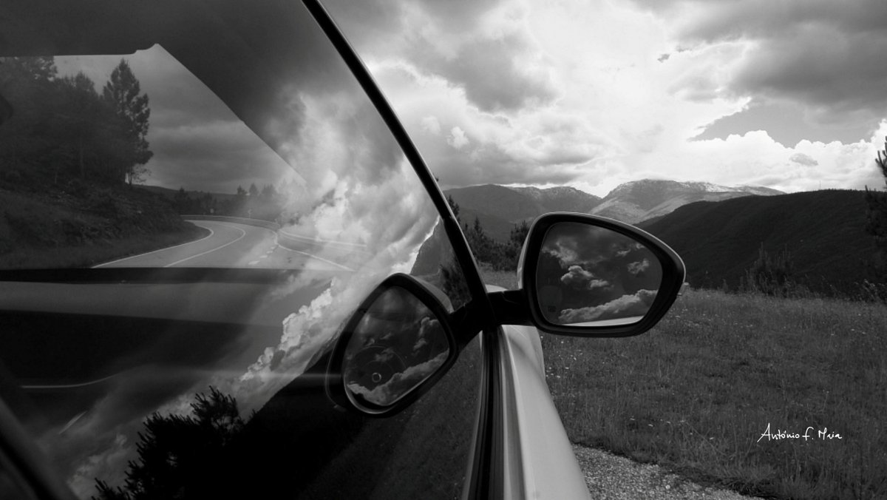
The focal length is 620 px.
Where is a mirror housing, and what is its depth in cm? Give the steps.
Position in the image: (590, 278)
Opposite edges: (488, 294), (684, 273)
Size in pixels = sqrt((684 - 488)^2 + (294 - 273)^2) = 197 px
Real size: about 24.0 cm
Distance = focal length * real size / size in pixels = 620 * 24.0 / 197 = 75.5 cm
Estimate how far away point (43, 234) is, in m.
0.298
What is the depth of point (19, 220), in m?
0.292
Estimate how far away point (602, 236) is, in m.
0.784
